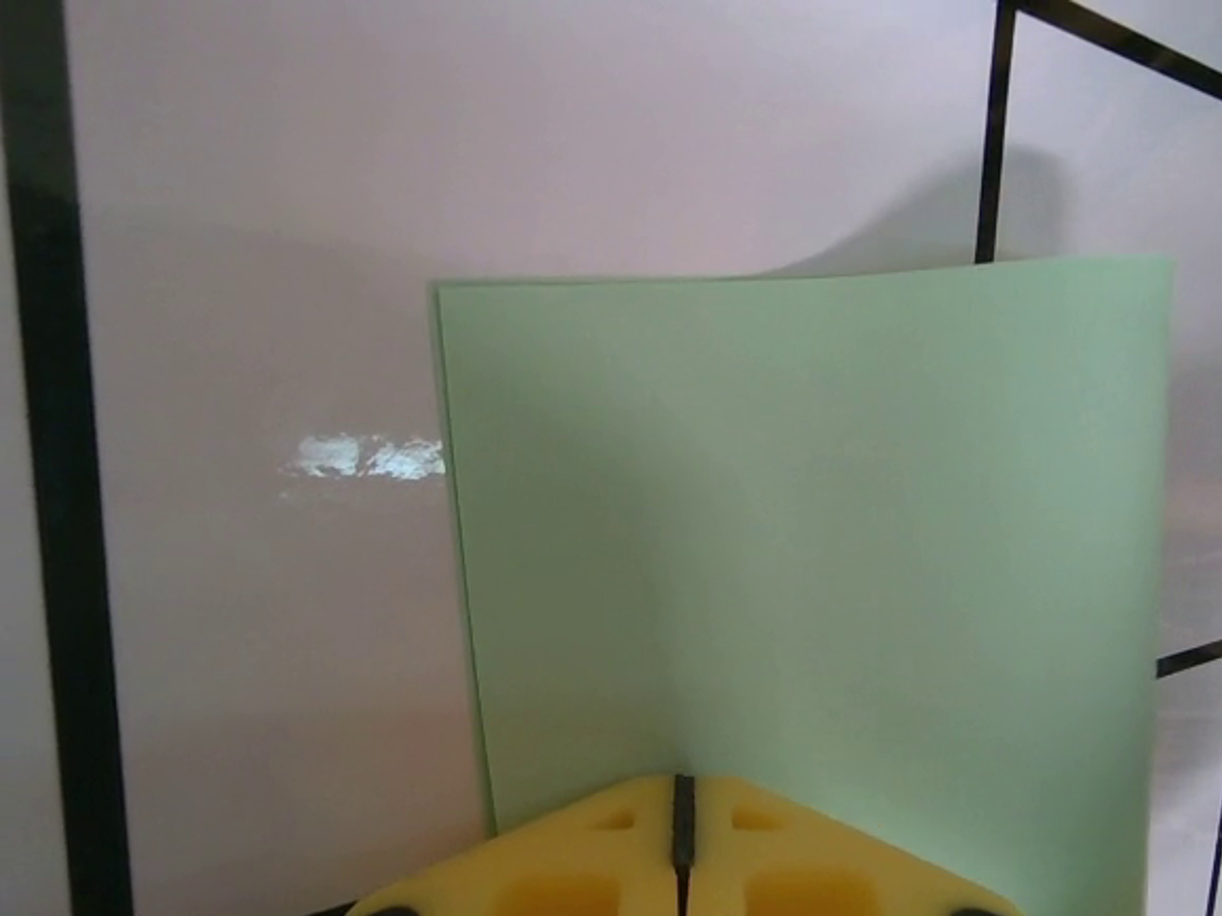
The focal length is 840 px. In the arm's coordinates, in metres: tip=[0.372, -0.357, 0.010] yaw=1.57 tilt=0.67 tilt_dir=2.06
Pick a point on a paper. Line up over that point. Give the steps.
Paper: at (845, 551)
Spot straight below the gripper: (675, 809)
Offset right in the picture ≈ 0.025 m
Offset up in the picture ≈ 0.027 m
Picture right, in the arm's axes = (cos(yaw), sin(yaw)) = (cos(1.57), sin(1.57)) = (0.001, 1.000)
Picture up, in the arm's axes = (-sin(yaw), cos(yaw)) = (-1.000, 0.001)
Move = offset right × picture right + offset up × picture up = 0.025 × (0.001, 1.000) + 0.027 × (-1.000, 0.001) = (-0.027, 0.025) m
Goal = tip + move = (0.372, -0.357) + (-0.027, 0.025) = (0.345, -0.332) m
Length of the move = √((-0.027)² + 0.025²) = 0.037 m
Already lined up (within 0.02 m)? 0.037 ≥ 0.02, so no
